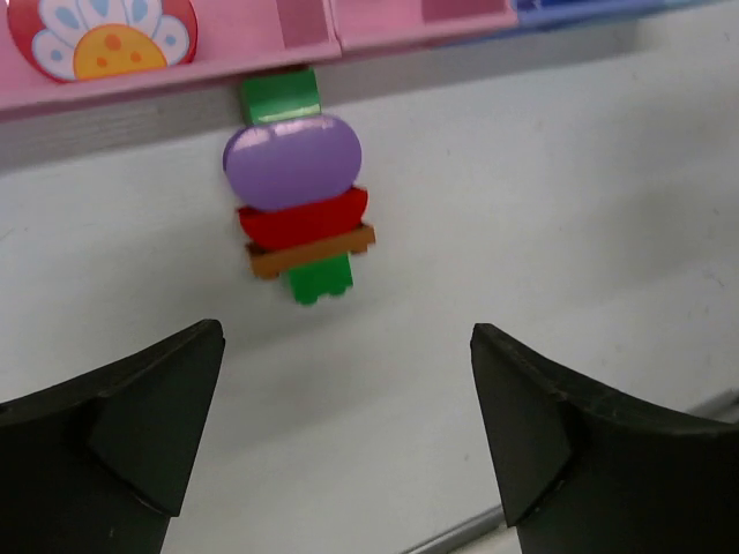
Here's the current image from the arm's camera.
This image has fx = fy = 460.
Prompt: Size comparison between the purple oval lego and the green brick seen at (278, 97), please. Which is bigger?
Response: purple oval lego

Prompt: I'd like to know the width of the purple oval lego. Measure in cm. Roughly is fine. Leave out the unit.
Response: 4

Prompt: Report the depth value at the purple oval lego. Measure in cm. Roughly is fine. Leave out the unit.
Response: 21

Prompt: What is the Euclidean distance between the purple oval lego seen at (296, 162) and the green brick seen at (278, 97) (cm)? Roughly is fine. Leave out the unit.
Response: 3

